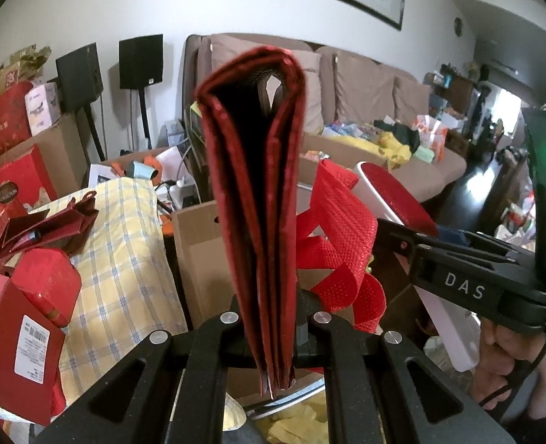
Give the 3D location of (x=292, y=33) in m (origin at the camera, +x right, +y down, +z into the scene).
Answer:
(0.109, -1.056, 0.965)

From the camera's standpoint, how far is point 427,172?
3.217 ft

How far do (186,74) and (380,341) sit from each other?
1158mm

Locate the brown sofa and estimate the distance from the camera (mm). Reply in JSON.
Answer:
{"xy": [369, 86], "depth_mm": 1091}

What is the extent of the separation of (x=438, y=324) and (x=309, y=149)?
844mm

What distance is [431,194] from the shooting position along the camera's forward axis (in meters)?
0.991

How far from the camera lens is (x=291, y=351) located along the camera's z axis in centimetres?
6.2

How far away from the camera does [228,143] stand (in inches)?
1.69

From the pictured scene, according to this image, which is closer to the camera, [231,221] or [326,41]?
[231,221]

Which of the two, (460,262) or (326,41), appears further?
(326,41)

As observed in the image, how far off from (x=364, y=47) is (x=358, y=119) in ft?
2.398

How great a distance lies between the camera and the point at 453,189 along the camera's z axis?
1828 millimetres

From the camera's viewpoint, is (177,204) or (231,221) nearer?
(231,221)

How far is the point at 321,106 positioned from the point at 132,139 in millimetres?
976

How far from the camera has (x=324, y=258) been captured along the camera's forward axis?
13.5 cm

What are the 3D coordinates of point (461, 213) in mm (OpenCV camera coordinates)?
(1663, -54, 1513)

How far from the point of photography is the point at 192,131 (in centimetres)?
60.1

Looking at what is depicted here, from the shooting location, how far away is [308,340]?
0.071 meters

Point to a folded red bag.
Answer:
(256, 198)
